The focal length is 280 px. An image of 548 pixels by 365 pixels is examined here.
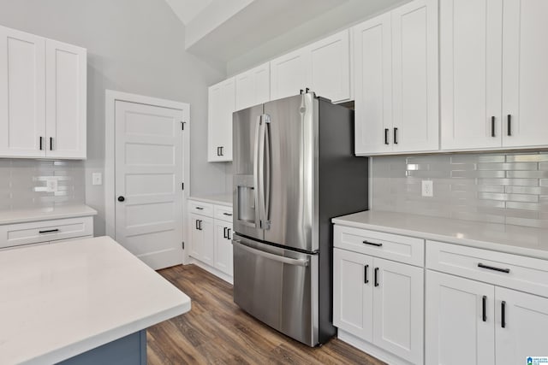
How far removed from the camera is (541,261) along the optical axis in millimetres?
1288

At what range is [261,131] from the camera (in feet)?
7.28

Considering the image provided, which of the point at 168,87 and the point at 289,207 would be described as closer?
the point at 289,207

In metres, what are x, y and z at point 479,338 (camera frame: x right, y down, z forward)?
(1.06, 0.80, 1.46)

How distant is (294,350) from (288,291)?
15.5 inches

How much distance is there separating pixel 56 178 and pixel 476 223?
3.64 metres

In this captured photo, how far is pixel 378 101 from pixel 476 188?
0.93 metres

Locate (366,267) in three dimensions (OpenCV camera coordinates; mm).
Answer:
(618, 569, 1903)

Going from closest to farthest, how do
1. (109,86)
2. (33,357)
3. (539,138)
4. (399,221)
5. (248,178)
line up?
1. (33,357)
2. (539,138)
3. (399,221)
4. (248,178)
5. (109,86)

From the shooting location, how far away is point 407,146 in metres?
2.02

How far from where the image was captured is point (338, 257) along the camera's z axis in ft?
6.75

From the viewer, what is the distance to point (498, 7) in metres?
1.63

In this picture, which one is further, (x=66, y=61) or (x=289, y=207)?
(x=66, y=61)

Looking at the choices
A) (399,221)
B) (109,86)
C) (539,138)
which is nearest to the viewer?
(539,138)

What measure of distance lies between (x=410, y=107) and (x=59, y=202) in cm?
329

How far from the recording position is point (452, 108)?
71.7 inches

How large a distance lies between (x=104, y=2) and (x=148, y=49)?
0.58 meters

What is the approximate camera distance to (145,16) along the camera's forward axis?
3.40m

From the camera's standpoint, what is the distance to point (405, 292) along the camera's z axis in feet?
5.69

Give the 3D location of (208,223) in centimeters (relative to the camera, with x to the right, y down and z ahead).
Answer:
(-77, 48, 333)

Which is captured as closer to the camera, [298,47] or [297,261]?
[297,261]

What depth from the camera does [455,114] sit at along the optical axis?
181cm

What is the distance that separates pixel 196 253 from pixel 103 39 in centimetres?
265
